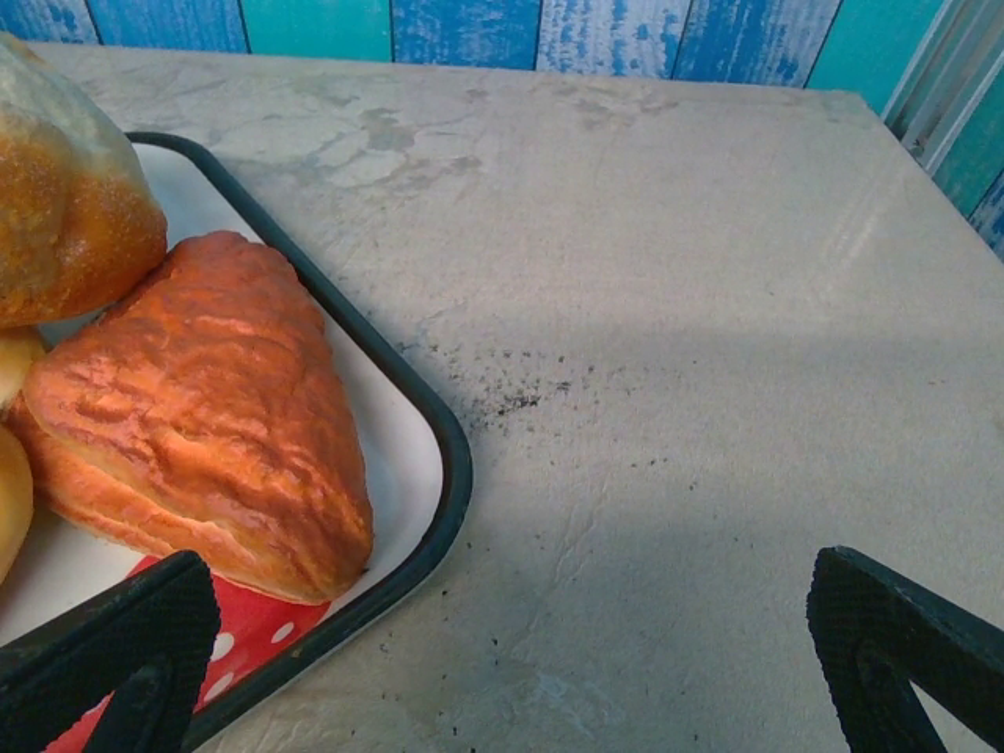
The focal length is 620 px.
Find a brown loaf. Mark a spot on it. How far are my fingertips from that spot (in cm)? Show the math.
Where the fingertips would meet: at (511, 582), depth: about 9.6 cm
Brown loaf: at (185, 424), depth: about 15.2 cm
Forward = object depth - fingertip depth = 15.2 - 9.6 = 5.6 cm
Right of the fingertips: about -8.0 cm
Down from the fingertips: about -2.0 cm
Distance = sqrt(forward^2 + right^2 + down^2) = sqrt(5.6^2 + (-8.0)^2 + (-2.0)^2) = 10.0 cm
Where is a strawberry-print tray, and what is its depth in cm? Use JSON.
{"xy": [419, 474], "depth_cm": 18.4}
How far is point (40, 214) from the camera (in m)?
0.156
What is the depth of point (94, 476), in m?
0.156
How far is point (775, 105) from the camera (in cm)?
39.0
